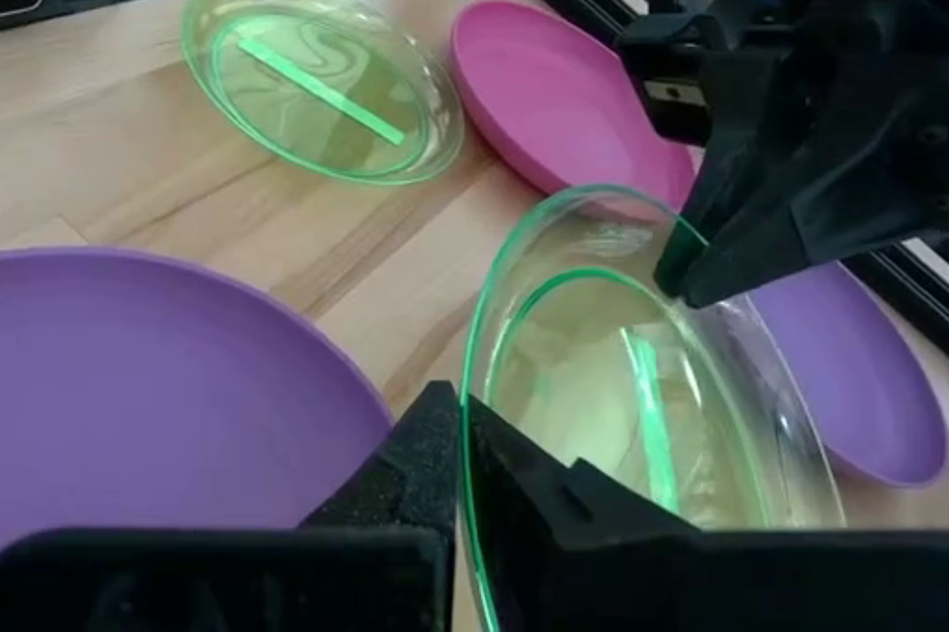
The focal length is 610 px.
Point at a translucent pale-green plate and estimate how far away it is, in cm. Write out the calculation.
Pixel: (323, 81)
Opposite edges: (186, 11), (459, 148)
Size in the image = sqrt((459 - 186)^2 + (148 - 11)^2) = 305 px
True size ≈ 16.2 cm
Distance from the camera = focal length * true size / size in the image = 610 * 16.2 / 305 = 32.4 cm
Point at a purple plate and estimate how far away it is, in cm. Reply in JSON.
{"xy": [41, 388], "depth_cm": 18.4}
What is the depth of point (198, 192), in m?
0.253
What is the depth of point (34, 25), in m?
0.262
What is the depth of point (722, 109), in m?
0.198
